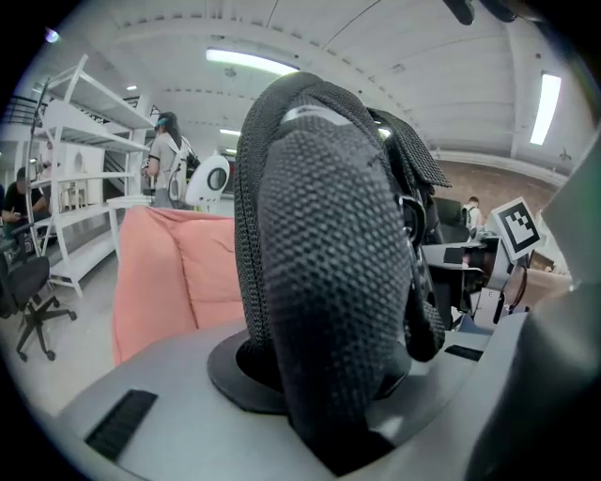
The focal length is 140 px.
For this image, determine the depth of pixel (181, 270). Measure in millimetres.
278 mm
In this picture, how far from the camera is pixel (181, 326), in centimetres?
22.0 cm
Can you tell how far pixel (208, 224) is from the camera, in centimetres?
33.9 cm
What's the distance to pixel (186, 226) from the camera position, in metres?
0.307 m
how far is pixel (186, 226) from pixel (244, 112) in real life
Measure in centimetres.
448.2 cm
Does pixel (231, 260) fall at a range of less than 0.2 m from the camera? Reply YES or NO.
NO
